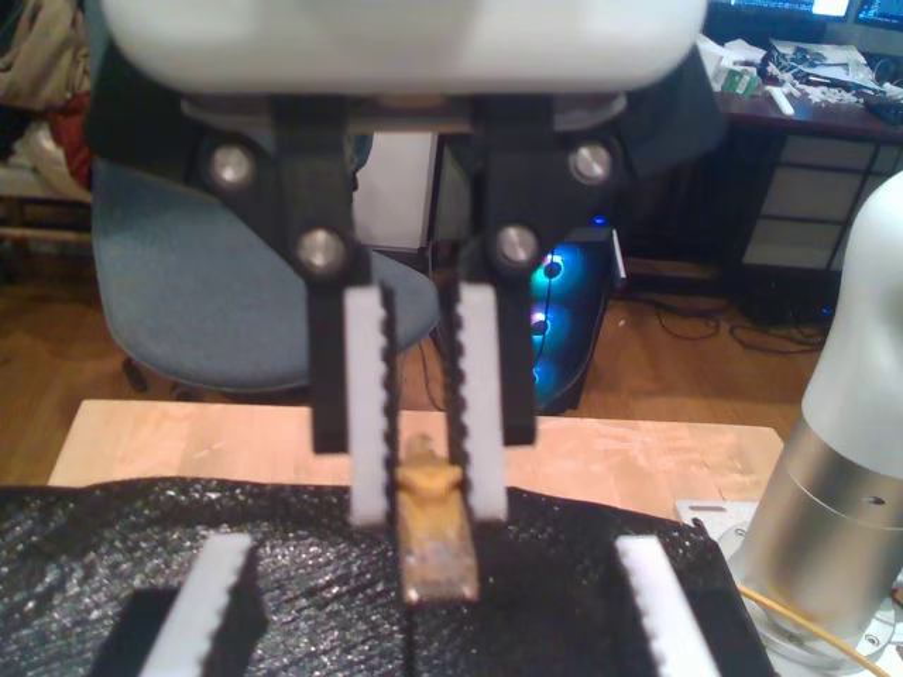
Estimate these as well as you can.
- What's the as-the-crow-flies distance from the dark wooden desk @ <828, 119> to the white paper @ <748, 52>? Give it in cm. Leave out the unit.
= 27.6
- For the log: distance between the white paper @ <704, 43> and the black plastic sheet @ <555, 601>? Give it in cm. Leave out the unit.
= 154.3
